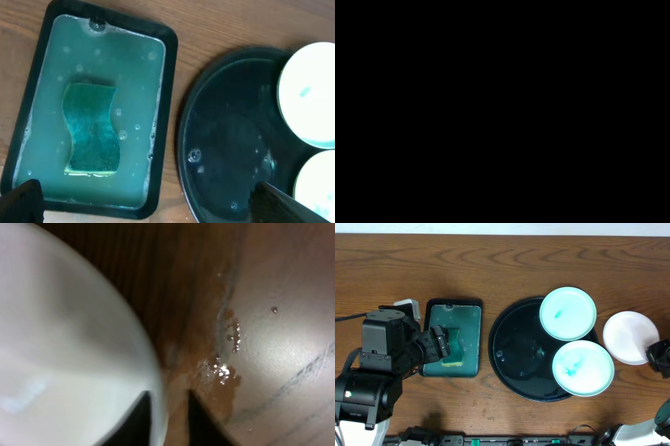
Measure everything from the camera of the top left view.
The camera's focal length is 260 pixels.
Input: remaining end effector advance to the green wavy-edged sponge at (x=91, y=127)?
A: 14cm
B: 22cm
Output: B
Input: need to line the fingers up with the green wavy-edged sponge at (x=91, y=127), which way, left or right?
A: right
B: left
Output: B
